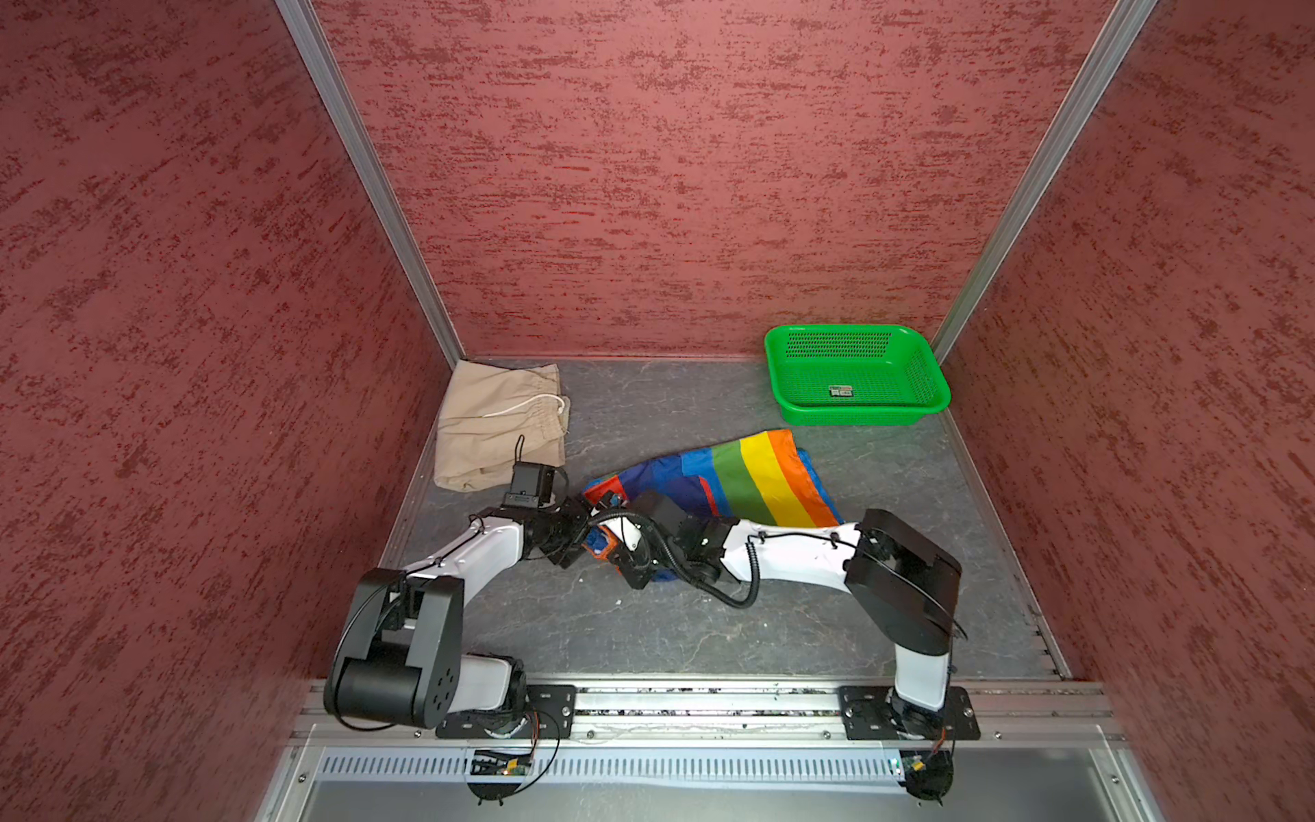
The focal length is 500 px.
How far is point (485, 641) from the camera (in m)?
0.822
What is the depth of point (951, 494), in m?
1.011
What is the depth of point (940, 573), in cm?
50.8
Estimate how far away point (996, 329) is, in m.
1.046
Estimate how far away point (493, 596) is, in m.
0.869
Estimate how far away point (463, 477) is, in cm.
99.8
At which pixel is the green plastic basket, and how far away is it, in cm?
(883, 376), 121.2 cm
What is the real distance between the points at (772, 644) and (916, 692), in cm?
24.5
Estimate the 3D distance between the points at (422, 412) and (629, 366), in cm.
48.6
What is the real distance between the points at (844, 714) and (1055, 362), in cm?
70.3
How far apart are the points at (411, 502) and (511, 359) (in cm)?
40.3
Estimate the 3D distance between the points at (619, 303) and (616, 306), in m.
0.016
